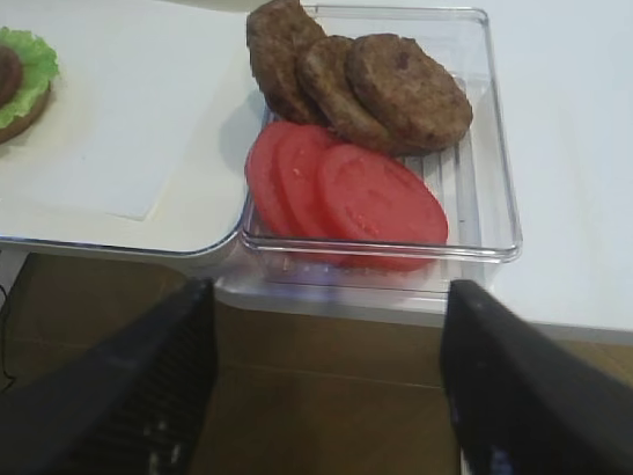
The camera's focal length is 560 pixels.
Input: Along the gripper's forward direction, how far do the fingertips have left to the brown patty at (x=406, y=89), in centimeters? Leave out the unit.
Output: 22.6
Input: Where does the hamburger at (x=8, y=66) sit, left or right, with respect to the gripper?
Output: left
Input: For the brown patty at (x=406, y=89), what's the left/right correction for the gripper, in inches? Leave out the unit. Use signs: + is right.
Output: +1.8
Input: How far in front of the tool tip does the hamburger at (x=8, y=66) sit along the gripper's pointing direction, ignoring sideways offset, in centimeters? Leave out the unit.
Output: 26.6
